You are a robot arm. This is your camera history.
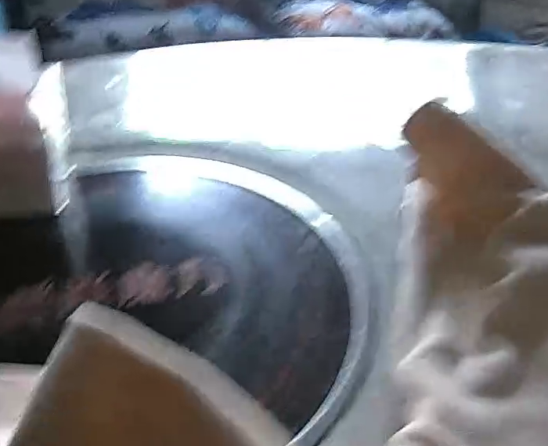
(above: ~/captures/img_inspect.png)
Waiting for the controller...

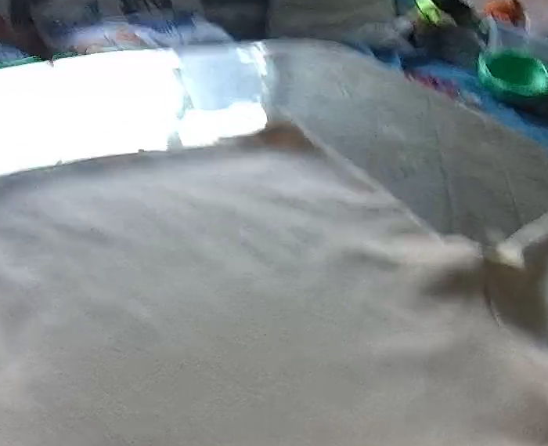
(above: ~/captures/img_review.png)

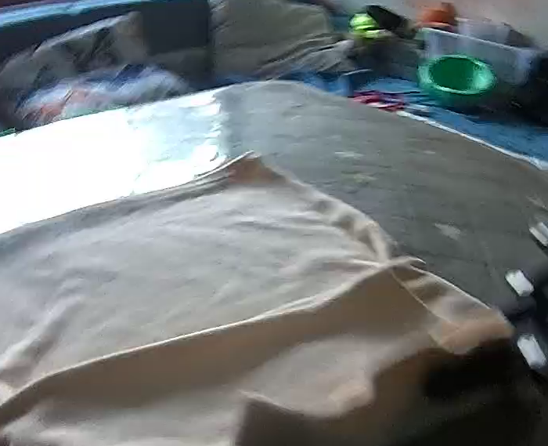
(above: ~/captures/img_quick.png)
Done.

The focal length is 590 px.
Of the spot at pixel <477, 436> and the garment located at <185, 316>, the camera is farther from the garment located at <185, 316>.
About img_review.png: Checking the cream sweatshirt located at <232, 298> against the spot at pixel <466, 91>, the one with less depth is the cream sweatshirt located at <232, 298>.
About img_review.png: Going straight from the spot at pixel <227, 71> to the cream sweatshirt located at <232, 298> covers 38.9 centimeters.
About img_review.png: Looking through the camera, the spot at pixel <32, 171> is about 35.0 centimeters away.
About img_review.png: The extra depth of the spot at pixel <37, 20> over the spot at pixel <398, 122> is 117.7 centimeters.
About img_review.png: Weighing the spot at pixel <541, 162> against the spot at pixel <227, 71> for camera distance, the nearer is the spot at pixel <541, 162>.
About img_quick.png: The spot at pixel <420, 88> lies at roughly 218.6 centimeters from the camera.
